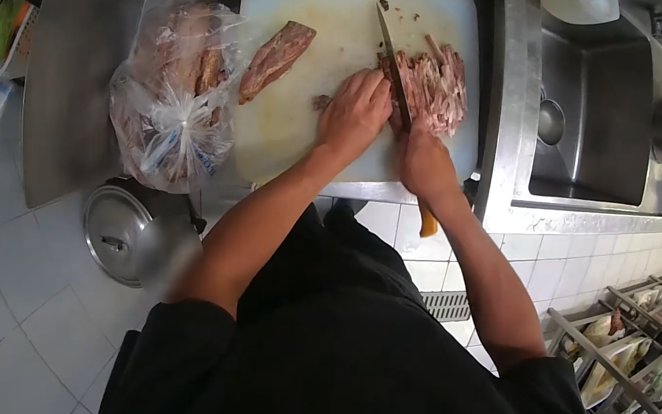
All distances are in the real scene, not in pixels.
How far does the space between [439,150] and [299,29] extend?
0.255 meters

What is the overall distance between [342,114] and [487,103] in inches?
9.53

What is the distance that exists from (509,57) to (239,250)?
1.481ft

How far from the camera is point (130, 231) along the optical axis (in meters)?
0.820

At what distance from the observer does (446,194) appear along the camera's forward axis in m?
0.339

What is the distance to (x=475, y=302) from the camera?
32.7 cm

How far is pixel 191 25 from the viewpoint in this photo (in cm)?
33.3

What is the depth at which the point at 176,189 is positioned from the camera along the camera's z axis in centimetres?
38.3

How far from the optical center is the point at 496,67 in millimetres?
373

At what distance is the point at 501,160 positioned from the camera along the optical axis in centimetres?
39.4

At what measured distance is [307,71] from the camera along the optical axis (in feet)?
1.348

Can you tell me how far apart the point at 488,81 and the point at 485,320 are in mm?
359

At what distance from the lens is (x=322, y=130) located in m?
0.413

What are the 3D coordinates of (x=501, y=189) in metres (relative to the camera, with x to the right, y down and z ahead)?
(0.264, -0.024, 0.407)

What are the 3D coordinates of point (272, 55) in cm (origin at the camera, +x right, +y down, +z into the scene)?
(-8.3, -20.8, 36.6)

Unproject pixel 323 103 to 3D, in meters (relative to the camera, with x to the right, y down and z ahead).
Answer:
(-0.012, -0.152, 0.422)

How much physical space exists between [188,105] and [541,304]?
203.6cm
